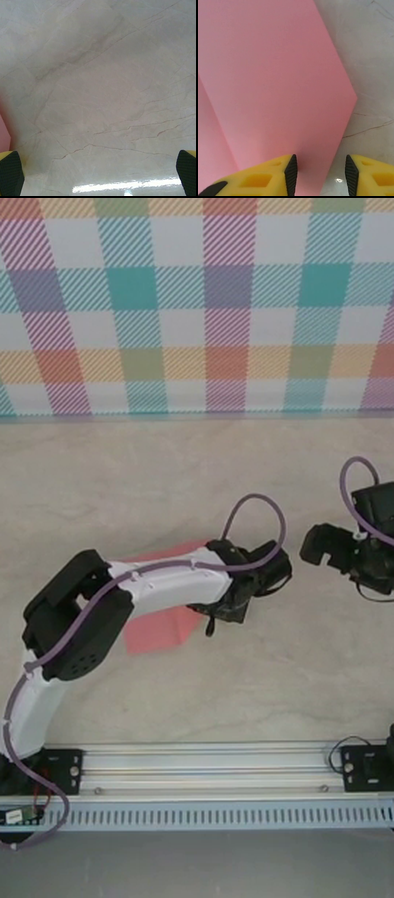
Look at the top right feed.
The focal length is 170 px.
Before approaching the sheet at 271,74, the arm must first move 28 millimetres to the left and 44 millimetres up.
The camera sees the sheet at 271,74 at a depth of 94 millimetres.
